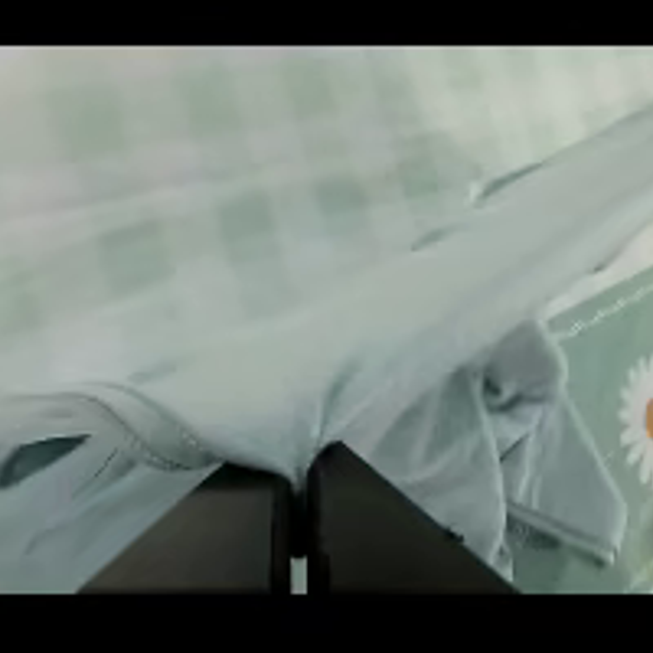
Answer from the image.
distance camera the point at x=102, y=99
42.6 cm
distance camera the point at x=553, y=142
65.6 cm
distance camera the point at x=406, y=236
54.5 cm
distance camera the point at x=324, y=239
50.2 cm
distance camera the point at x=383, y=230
53.3 cm
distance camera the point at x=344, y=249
51.1 cm
